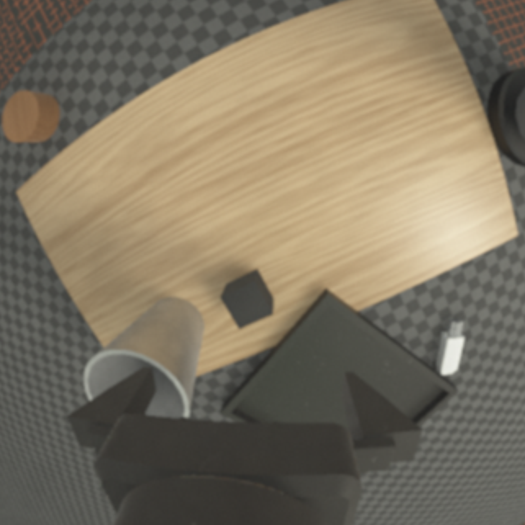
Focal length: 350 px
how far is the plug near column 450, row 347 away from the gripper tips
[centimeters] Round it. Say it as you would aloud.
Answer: twenty-one centimetres
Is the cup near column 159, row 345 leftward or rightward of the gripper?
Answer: left
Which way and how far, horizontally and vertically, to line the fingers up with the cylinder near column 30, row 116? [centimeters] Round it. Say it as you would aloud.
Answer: left: eighteen centimetres and up: sixteen centimetres
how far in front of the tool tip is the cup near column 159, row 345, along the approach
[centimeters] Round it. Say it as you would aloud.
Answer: three centimetres
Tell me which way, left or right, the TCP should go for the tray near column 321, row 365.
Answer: right
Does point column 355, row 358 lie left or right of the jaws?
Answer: right
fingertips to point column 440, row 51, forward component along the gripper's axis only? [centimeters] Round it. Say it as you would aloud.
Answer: eleven centimetres
